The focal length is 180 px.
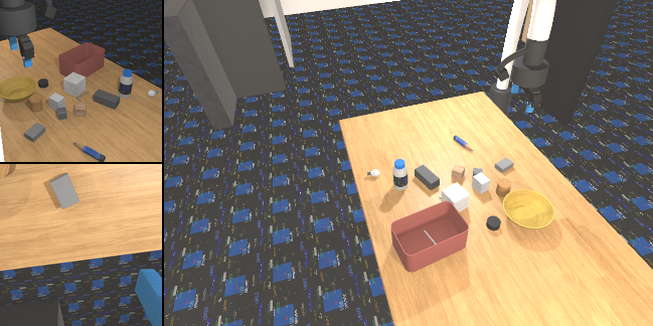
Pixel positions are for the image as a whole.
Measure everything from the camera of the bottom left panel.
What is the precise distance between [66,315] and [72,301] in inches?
7.42

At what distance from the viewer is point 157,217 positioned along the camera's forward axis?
1.163 feet

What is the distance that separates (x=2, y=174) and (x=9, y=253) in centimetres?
16.6

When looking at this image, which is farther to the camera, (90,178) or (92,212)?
(92,212)

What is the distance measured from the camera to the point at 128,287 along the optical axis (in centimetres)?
152.2

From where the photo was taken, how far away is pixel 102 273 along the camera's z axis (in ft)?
4.68

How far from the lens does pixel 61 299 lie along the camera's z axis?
59.95 inches

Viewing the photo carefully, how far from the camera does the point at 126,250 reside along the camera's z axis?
0.38 metres

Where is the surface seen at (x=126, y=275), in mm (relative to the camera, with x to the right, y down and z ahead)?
(367, 248, 1459)

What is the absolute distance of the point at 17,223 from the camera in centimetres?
33.2

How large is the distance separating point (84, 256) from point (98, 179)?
15.6cm

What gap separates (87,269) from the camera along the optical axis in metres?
1.40

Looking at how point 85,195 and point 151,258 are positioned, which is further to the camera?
point 151,258

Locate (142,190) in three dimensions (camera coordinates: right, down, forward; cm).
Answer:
(11.0, -9.8, 32.7)

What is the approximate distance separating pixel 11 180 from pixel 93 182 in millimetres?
142

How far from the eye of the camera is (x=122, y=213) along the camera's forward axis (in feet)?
1.13

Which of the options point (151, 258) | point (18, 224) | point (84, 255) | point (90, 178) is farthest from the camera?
point (151, 258)

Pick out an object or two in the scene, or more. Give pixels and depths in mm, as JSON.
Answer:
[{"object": "block", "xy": [64, 191], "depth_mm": 295}]
